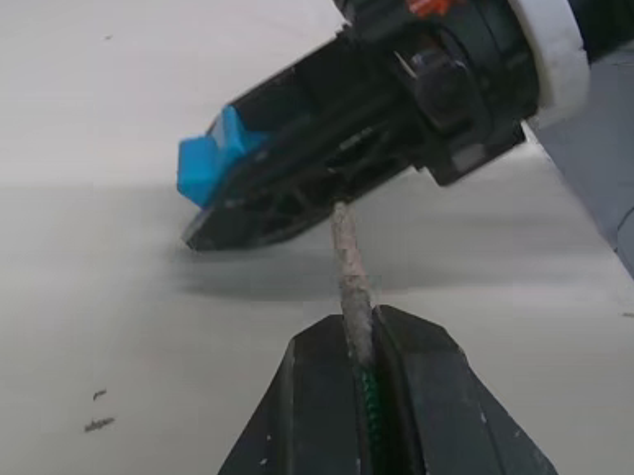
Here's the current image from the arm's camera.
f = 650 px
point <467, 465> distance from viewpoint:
63 mm
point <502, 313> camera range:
199 mm
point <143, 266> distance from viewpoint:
210 mm
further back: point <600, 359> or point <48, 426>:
point <600, 359>
